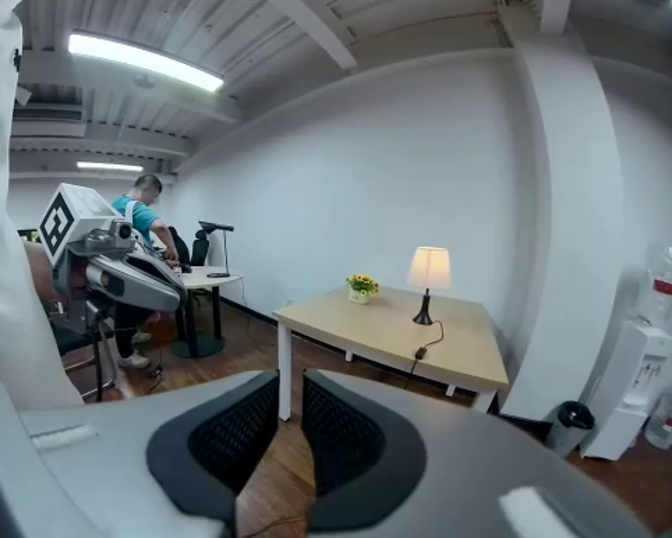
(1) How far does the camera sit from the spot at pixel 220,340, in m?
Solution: 1.878 metres
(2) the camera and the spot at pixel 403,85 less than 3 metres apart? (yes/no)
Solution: Yes
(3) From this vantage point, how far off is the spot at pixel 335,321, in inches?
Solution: 37.5 inches
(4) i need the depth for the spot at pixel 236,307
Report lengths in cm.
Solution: 283.4 centimetres
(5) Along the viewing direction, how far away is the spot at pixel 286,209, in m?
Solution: 2.145 metres
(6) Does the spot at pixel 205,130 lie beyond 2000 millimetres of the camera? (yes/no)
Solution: Yes
